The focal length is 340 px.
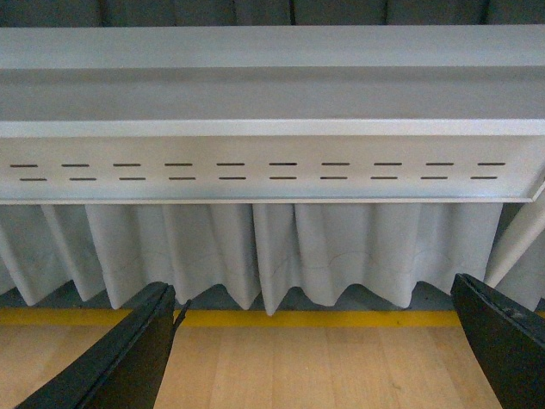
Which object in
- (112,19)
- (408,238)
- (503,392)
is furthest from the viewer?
(408,238)

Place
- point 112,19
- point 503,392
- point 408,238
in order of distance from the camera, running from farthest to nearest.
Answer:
point 408,238 → point 112,19 → point 503,392

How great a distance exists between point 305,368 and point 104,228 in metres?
0.511

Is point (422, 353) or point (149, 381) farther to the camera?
point (422, 353)

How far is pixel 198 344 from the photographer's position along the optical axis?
0.769 m

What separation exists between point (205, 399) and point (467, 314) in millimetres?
690

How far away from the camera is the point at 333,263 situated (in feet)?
2.510

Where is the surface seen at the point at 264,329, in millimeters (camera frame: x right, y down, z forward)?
(-18, 294, 802)

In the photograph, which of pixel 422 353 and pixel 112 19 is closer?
pixel 112 19

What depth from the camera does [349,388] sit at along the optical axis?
2.203 ft

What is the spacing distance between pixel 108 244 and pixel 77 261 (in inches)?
3.99

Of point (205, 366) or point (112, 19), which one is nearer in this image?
point (112, 19)

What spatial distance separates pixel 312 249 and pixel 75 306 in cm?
65.2

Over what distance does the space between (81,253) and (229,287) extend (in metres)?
0.339

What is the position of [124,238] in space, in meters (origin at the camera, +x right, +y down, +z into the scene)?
(-0.319, 0.073, 0.737)

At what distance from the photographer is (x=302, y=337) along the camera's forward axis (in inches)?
30.63

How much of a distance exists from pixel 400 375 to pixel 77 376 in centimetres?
76.4

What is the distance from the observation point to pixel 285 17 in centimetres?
55.1

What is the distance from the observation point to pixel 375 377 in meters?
0.689

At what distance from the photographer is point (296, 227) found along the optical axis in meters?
0.734

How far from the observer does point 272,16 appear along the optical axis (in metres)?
0.549

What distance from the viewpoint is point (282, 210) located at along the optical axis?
2.283 ft

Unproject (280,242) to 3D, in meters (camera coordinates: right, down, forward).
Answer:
(0.017, 0.081, 0.733)
